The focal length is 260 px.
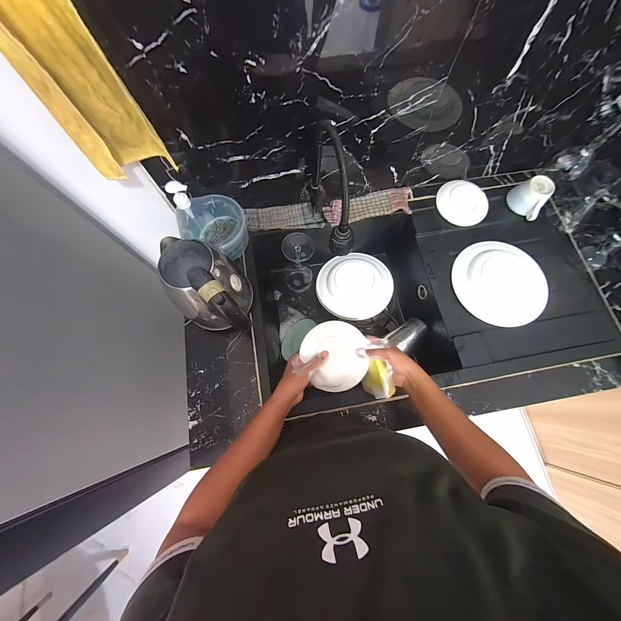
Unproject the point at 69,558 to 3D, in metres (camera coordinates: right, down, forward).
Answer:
(-1.089, 1.119, 1.181)

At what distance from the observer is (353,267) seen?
78.4 cm

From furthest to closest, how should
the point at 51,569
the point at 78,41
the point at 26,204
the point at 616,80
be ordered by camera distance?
1. the point at 51,569
2. the point at 616,80
3. the point at 26,204
4. the point at 78,41

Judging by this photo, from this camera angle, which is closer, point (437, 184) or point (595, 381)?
point (595, 381)

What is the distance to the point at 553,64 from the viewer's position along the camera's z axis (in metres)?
0.49

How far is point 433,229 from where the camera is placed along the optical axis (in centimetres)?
70.8

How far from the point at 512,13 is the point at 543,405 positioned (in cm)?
137.7

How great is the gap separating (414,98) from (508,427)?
1.51 metres

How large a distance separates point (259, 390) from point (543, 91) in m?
0.86

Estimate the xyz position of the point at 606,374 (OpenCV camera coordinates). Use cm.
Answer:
(66.2, 14.3, 58.6)

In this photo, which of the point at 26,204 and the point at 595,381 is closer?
the point at 26,204

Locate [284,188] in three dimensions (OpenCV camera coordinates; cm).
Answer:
(-7.2, -34.3, 73.3)

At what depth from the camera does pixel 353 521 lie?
234mm

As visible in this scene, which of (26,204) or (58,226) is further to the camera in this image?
(58,226)

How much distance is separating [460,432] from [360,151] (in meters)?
0.60

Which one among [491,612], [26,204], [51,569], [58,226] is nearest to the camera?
[491,612]

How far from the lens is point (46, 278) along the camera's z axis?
48.7 centimetres

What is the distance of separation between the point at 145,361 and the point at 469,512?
722 mm

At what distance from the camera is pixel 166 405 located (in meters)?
0.70

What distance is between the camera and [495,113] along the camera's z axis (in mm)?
568

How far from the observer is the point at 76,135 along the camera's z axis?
40.0 centimetres

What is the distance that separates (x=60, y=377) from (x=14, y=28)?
1.694ft

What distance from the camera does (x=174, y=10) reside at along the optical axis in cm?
33.8
